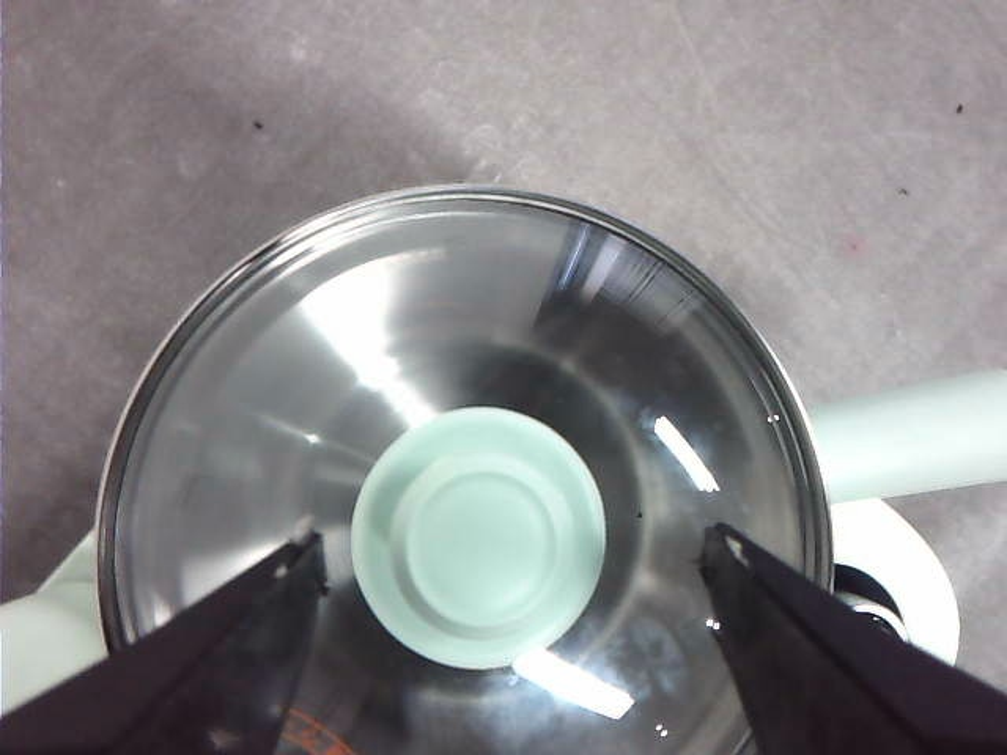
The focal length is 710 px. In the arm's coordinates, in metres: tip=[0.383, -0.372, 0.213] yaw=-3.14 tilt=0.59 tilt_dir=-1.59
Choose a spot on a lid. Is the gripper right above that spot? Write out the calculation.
Lid: at (474, 537)
Where the gripper would land: (521, 549)
Error right in the picture ≈ -0.008 m
Error up in the picture ≈ 0.002 m
Picture right, in the arm's axes = (cos(yaw), sin(yaw)) = (cos(-3.14), sin(-3.14)) = (-1.000, -0.002)
Picture up, in the arm's axes = (-sin(yaw), cos(yaw)) = (0.002, -1.000)
Move = error right × picture right + error up × picture up = -0.008 × (-1.000, -0.002) + 0.002 × (0.002, -1.000) = (0.008, -0.002) m
Target = tip + move = (0.383, -0.372) + (0.008, -0.002) = (0.391, -0.374) m
Distance to move = √(0.008² + (-0.002)²) = 0.008 m
Lined up (within 0.02 m)? 0.008 < 0.02, so yes
